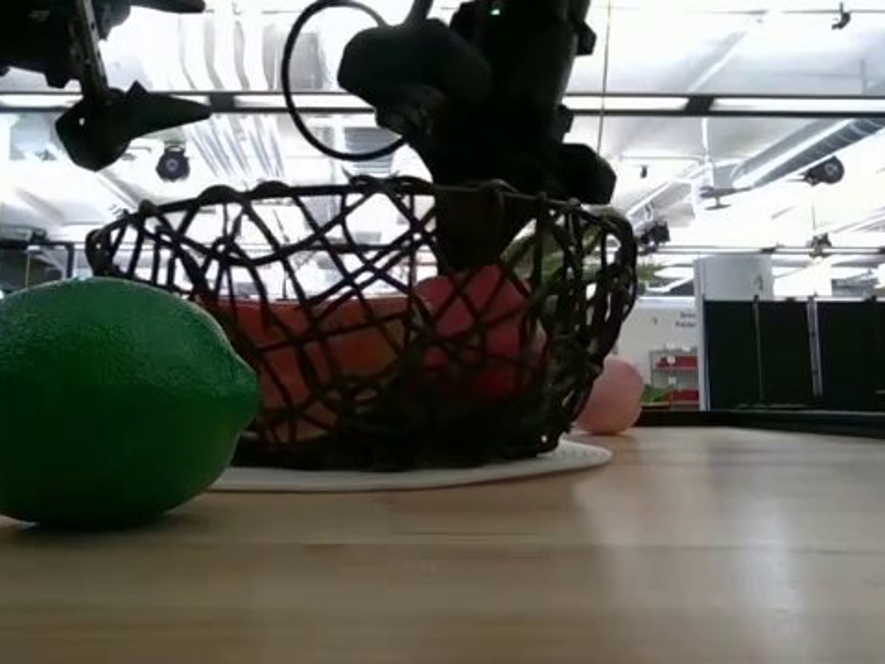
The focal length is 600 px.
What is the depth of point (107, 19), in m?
0.459
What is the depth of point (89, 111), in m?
0.438
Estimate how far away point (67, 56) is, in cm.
42.3
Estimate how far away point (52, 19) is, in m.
0.390
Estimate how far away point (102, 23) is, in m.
0.455
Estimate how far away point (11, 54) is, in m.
0.400
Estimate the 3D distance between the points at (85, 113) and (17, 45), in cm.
5.8
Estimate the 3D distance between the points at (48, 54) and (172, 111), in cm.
8.3
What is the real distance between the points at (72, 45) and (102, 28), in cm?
6.8
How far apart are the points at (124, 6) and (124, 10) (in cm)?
0.3
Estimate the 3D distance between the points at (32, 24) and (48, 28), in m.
0.010
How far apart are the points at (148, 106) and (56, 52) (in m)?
0.065
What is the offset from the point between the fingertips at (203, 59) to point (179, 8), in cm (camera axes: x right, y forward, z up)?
-0.6, -3.6, 1.6
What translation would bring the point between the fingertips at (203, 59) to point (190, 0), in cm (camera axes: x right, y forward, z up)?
0.1, -3.6, 2.1
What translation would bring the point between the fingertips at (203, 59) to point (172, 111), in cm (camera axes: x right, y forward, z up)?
-2.9, 2.3, -2.7
